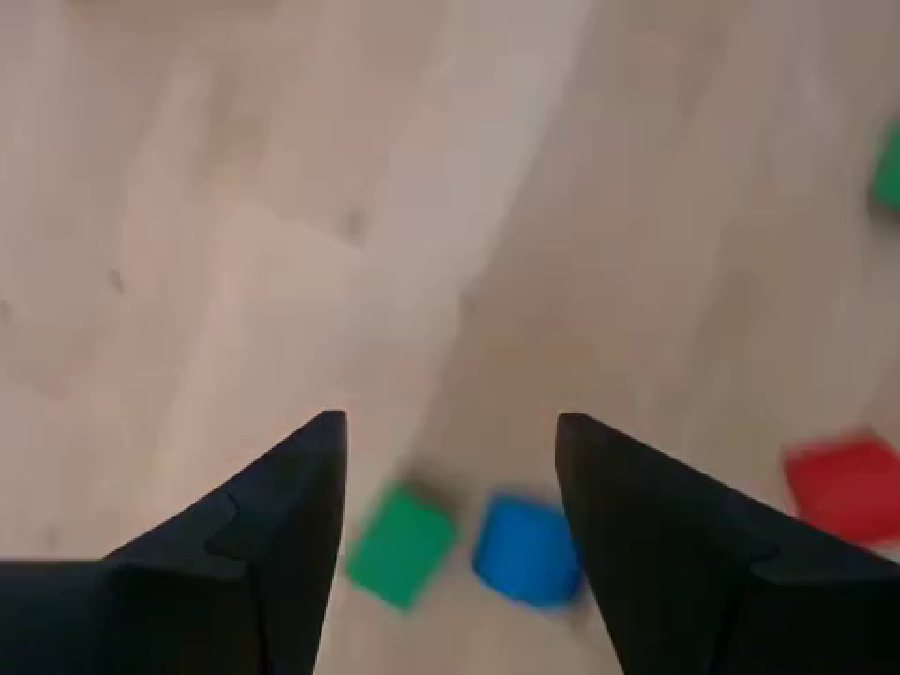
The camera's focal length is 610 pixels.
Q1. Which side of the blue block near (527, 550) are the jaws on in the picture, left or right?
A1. Left

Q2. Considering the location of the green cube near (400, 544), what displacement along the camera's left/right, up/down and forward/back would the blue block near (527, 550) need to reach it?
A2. 43mm left, 1mm up and 4mm forward

